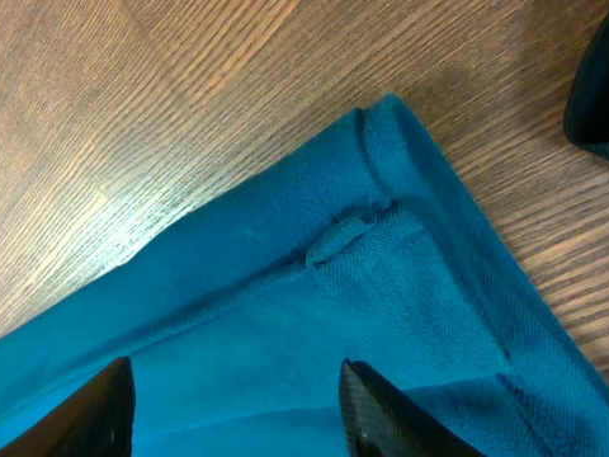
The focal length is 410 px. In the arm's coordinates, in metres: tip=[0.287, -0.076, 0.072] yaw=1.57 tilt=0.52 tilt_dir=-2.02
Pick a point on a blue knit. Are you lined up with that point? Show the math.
Blue knit: at (341, 262)
Going straight down, the gripper lands at: (317, 300)
Gap right in the image ≈ 0.008 m
Gap up in the image ≈ 0.014 m
Image right, in the arm's axes = (cos(yaw), sin(yaw)) = (cos(1.57), sin(1.57)) = (0.001, 1.000)
Image up, in the arm's axes = (-sin(yaw), cos(yaw)) = (-1.000, 0.001)
Move = gap right × image right + gap up × image up = 0.008 × (0.001, 1.000) + 0.014 × (-1.000, 0.001) = (-0.014, 0.008) m
Target = tip + move = (0.287, -0.076) + (-0.014, 0.008) = (0.273, -0.068) m
Length of the move = √((-0.014)² + 0.008²) = 0.016 m
Lined up (within 0.02 m)? 0.016 < 0.02, so yes
